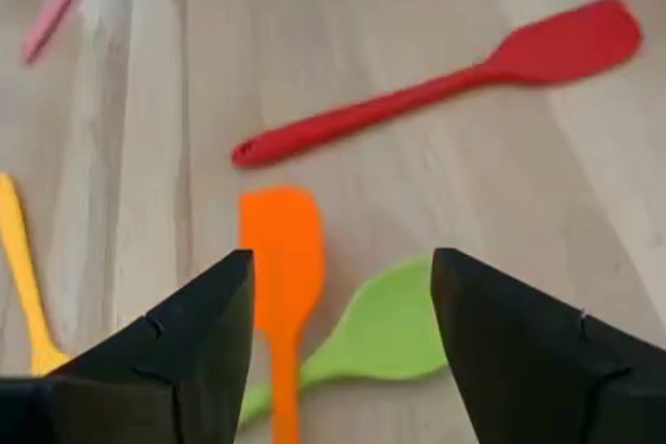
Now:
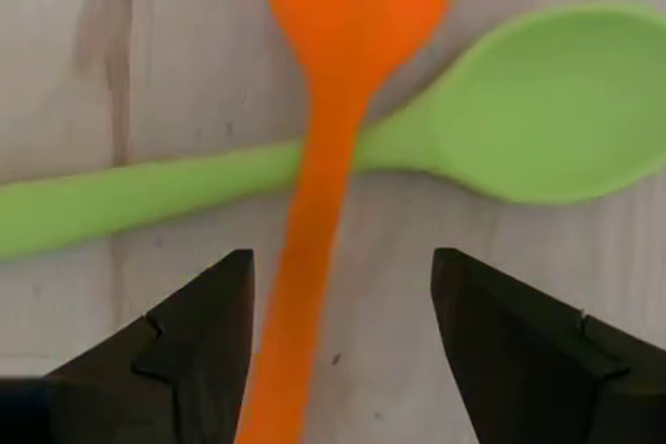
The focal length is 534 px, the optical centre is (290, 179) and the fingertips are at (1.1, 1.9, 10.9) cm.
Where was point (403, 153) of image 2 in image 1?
[328, 370]
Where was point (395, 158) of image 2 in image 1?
[324, 374]
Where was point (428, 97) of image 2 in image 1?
[332, 336]
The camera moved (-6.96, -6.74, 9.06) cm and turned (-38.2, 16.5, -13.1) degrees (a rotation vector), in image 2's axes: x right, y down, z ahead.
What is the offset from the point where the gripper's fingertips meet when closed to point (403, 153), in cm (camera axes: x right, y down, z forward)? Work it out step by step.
Same point in image 1: (328, 370)
Lens distortion: small
With the camera's turn undone = (328, 370) rotated by (38.2, -16.5, 13.1) degrees = (165, -15)
Disparity in x = 165 - 403 = -238 px
Pixels from centre = 165 - 290 = -125 px
Depth = (focal length · move right - pixels from centre · move ahead) / disparity = (534 · (-6.96) - (-125) · 9.06) / (-238) = (-3716.64 - (-1132.5)) / (-238) = -2584.14 / (-238) = 10.9 cm
Right of the camera = (x - centre x) · depth / focal length = (403 - 290) · 10.9 / 534 = 2.3 cm
Down from the camera = (y - centre y) · depth / focal length = (153 - 179) · 10.9 / 534 = -0.5 cm
From the fingertips = (right, down, depth) - fingertips = (2.3, -0.5, 10.9) - (1.1, 1.9, 10.9) = (1.2, -2.4, 0.0) cm
Would closing now pinch that exact spot? no
